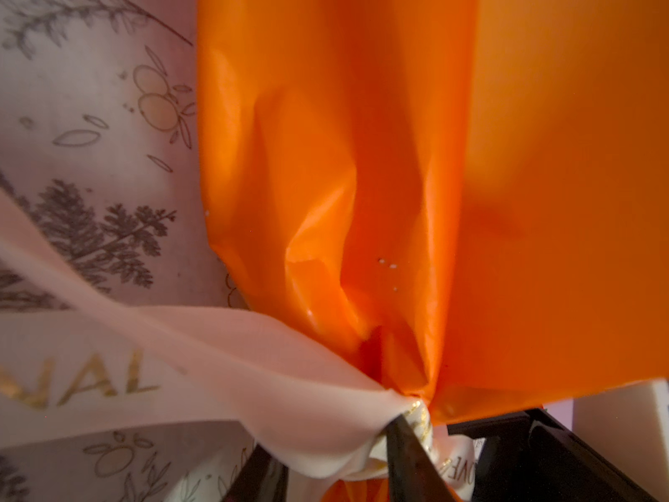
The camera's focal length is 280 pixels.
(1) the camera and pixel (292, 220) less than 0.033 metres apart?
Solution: No.
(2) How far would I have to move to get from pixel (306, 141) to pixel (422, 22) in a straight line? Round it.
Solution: 0.03 metres.
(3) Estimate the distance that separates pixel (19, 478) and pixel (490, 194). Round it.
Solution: 0.12 metres.
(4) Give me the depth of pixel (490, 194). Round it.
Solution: 0.06 metres.
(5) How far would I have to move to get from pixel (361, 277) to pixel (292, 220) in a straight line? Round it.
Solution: 0.02 metres.
